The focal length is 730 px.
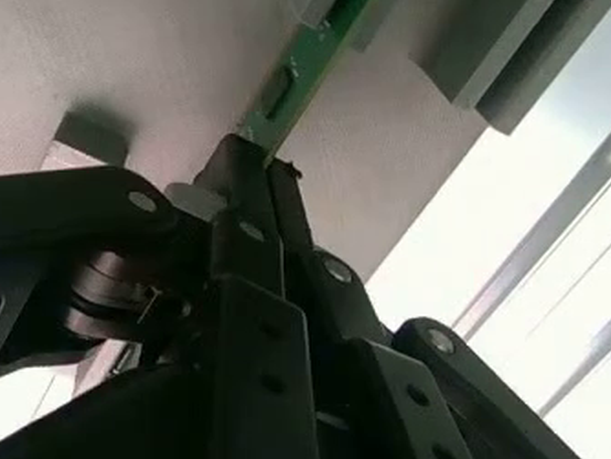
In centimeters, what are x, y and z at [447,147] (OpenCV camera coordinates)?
(3.4, -2.0, 18.2)

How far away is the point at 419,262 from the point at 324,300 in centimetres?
8.7

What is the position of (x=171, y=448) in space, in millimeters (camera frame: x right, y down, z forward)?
(-15, 24, 77)

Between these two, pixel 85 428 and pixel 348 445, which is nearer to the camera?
pixel 85 428

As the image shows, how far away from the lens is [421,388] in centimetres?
10.1

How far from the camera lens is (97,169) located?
0.379 feet

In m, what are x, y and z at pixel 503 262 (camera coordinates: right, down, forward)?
(0.053, 0.009, 0.208)

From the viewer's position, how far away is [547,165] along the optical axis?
19.3 cm

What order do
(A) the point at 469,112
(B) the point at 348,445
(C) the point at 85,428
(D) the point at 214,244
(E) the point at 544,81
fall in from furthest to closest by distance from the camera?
(A) the point at 469,112 > (E) the point at 544,81 > (D) the point at 214,244 > (B) the point at 348,445 > (C) the point at 85,428

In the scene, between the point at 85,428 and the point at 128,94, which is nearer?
the point at 85,428

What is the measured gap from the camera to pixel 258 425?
77mm

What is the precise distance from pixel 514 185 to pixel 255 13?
3.25 inches

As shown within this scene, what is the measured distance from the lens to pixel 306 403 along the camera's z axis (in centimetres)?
8.6

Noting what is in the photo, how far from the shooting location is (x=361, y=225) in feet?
0.623

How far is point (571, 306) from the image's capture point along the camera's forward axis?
219 millimetres

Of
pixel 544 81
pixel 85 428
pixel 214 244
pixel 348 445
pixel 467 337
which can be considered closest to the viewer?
pixel 85 428

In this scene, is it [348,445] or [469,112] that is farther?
[469,112]

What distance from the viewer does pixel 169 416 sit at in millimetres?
82

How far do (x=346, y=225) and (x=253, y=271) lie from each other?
7.9 cm

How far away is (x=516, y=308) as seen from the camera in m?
0.217

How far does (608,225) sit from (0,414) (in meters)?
0.185

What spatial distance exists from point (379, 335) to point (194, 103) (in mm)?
74
